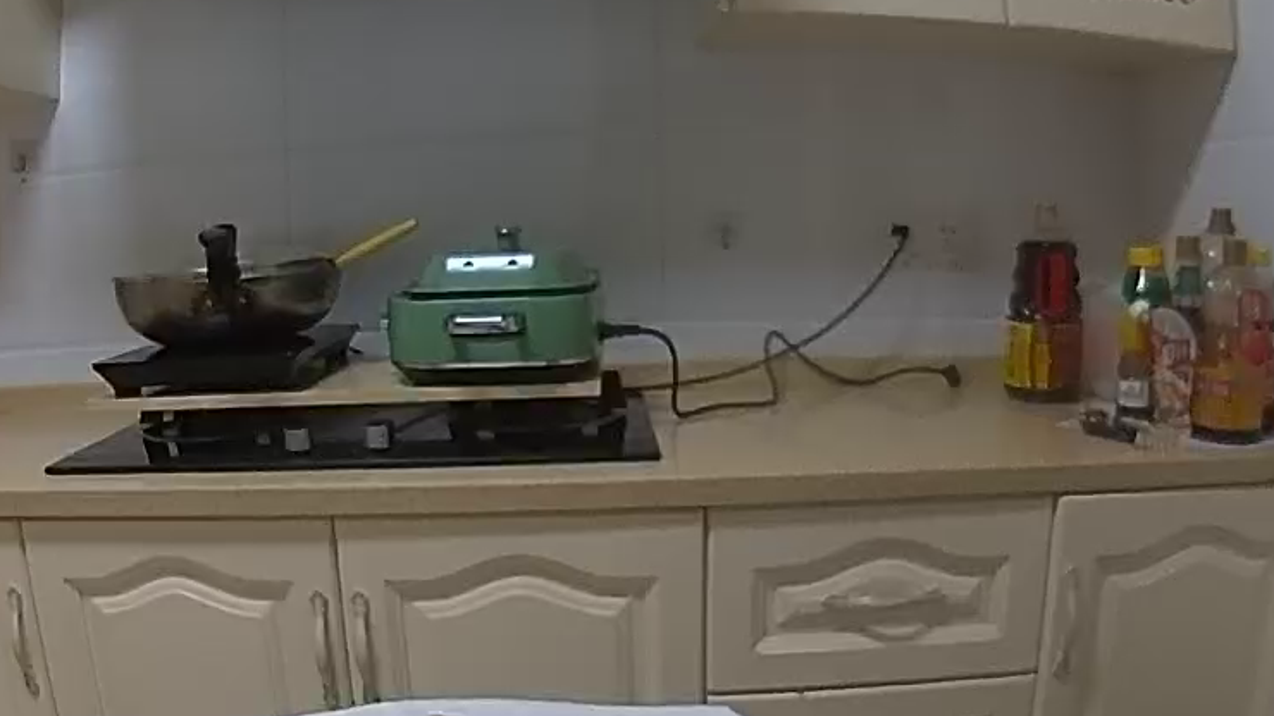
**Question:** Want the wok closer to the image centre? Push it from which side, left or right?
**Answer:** left

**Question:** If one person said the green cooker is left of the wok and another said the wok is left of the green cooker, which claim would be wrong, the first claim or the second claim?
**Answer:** the first claim

